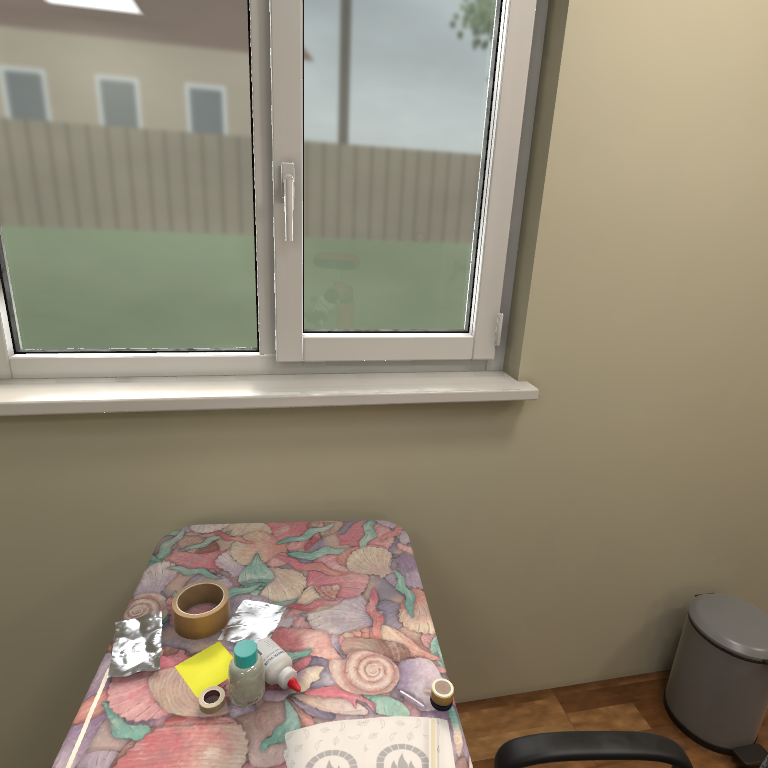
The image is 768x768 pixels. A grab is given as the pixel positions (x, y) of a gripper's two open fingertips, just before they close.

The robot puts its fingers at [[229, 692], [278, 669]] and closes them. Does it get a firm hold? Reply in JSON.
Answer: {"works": false, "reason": "slips"}

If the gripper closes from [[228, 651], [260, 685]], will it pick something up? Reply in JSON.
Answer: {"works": true}

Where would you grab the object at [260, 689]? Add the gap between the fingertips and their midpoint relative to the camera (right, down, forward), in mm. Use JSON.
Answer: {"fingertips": [[222, 676], [269, 654]], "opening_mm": 71, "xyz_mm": [-202, 413, 766]}

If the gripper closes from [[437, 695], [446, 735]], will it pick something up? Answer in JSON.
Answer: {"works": false, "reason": "finger_hits_object"}

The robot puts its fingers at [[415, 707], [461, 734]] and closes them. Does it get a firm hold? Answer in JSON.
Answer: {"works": false, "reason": "misses"}

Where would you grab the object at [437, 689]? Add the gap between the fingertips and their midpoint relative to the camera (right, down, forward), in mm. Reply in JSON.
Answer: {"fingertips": [[423, 695], [459, 703]], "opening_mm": 54, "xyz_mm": [86, 473, 783]}

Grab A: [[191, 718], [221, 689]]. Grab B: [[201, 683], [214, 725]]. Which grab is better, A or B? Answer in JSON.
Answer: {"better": "B", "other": "blocked"}

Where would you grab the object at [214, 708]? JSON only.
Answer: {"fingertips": [[207, 679], [210, 728]]}

